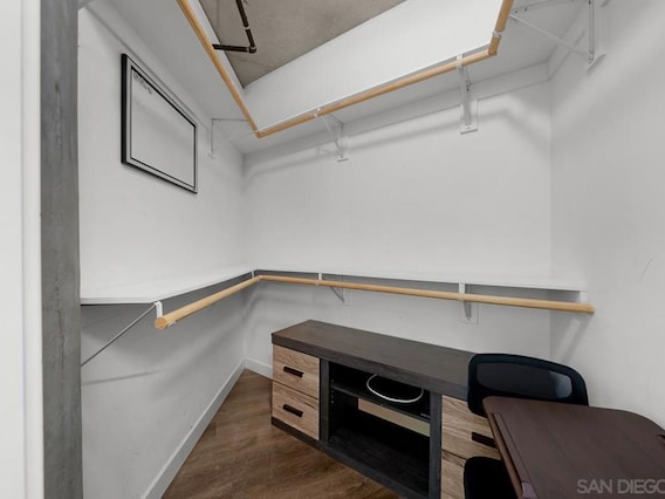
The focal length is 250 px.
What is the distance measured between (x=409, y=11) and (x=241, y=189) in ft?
6.30

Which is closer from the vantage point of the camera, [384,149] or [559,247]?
[559,247]

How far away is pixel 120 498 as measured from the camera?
43.6 inches

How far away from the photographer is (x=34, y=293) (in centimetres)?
48

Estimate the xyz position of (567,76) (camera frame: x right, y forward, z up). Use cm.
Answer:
(110, 113, 81)

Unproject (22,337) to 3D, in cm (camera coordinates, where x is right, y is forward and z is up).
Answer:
(-54, 47, -15)

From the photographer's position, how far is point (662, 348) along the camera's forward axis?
0.67 m

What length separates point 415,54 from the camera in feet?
4.75

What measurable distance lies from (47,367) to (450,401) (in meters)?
1.40

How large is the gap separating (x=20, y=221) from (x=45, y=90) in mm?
311

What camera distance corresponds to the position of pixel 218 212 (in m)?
2.09

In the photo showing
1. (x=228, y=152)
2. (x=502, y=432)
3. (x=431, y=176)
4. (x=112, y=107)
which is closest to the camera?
(x=502, y=432)

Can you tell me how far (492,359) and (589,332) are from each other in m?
0.40

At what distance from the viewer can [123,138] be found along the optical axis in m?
1.16

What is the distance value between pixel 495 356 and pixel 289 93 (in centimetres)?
213

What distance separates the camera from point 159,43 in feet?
4.33

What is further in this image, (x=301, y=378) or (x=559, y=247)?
(x=301, y=378)

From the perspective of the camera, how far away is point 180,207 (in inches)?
62.8

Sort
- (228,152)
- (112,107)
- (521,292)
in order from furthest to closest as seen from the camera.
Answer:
(228,152) → (521,292) → (112,107)

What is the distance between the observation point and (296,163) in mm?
2253

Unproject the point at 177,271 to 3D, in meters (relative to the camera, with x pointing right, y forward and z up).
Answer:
(-0.91, 1.54, -0.13)

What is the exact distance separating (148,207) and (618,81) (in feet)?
6.63
